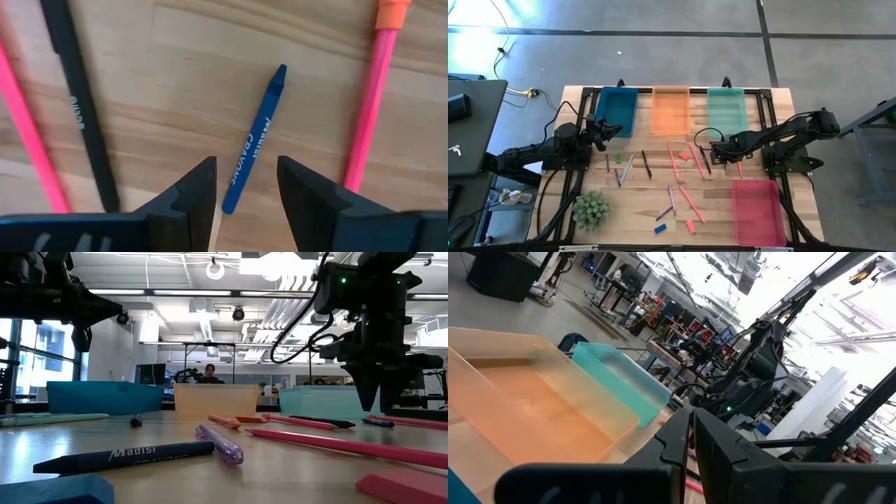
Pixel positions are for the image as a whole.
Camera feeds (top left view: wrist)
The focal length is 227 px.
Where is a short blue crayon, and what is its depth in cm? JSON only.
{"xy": [255, 144], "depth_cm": 12.2}
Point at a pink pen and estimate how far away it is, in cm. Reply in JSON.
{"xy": [369, 99], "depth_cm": 11.3}
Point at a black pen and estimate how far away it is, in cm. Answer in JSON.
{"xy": [75, 105], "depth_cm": 12.0}
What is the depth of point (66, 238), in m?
0.036
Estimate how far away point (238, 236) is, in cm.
14.2
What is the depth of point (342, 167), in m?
0.126
